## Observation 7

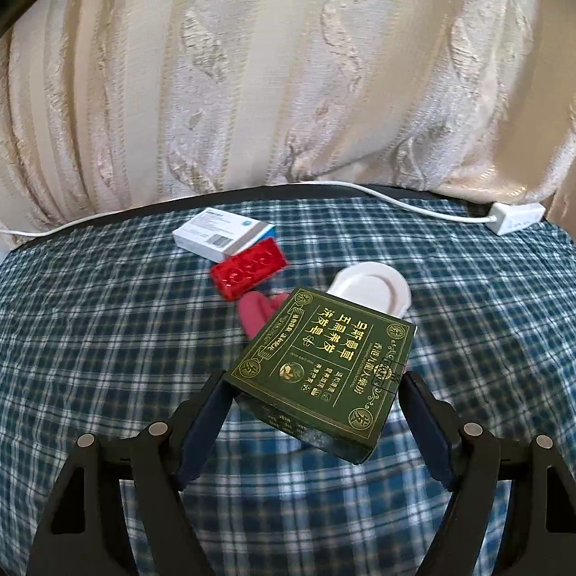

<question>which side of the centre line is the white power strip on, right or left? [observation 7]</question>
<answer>right</answer>
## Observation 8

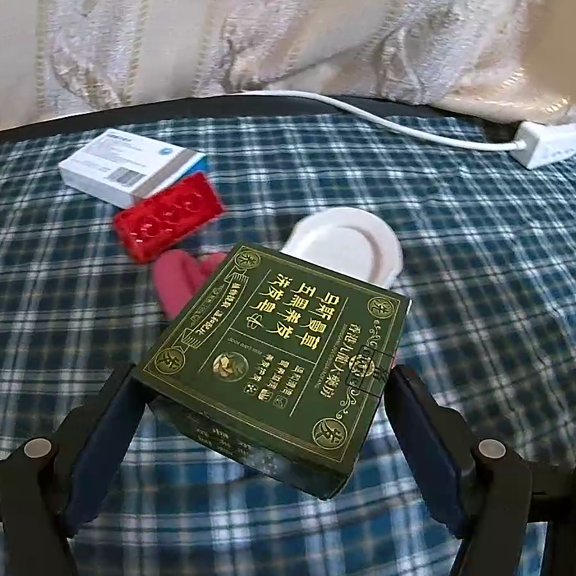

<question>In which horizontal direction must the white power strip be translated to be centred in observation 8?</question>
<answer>left</answer>
